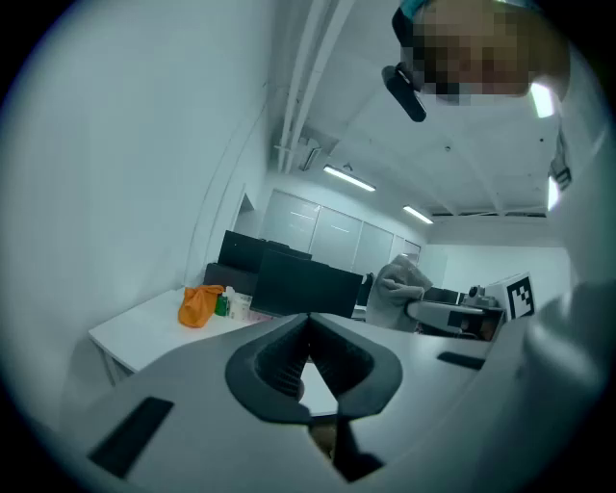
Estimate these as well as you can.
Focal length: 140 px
From where this photo was taken, how far away is pixel column 362, row 241? Tell me briefly. 371.8 centimetres from the camera.
Which is nearer to the camera, would you say: pixel column 308, row 309 or pixel column 195, row 248? Tell me briefly. pixel column 308, row 309
Quick one: depth of pixel column 300, row 292? Tell me briefly. I'd estimate 72.2 centimetres.
Please tell me whether pixel column 230, row 279 or pixel column 307, row 233 is farther from the camera. Tell me briefly. My answer is pixel column 307, row 233.
Where along the depth axis is pixel column 394, row 148, counting from the camera? Tell me briefly. 241.7 centimetres or so.
Pixel column 308, row 309 is how far from pixel column 300, row 292? Tell me briefly. Around 10.4 centimetres.
